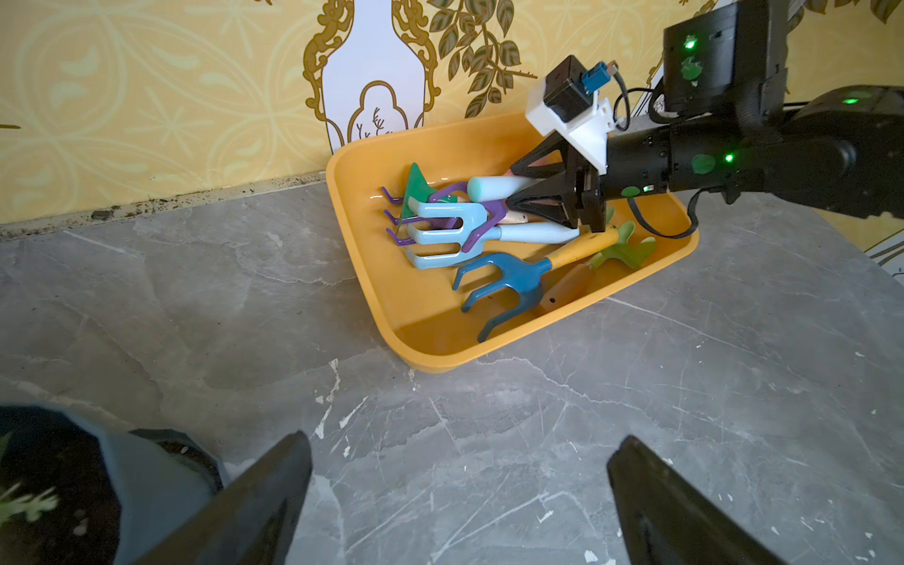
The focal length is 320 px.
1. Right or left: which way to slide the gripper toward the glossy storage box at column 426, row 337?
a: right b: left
b: left
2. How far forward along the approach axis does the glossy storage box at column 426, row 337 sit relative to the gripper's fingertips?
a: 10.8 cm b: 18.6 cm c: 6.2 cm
b: 18.6 cm
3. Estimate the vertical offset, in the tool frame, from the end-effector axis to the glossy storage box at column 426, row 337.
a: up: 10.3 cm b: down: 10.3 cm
b: down: 10.3 cm
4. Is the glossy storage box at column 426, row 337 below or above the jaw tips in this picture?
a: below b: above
b: above
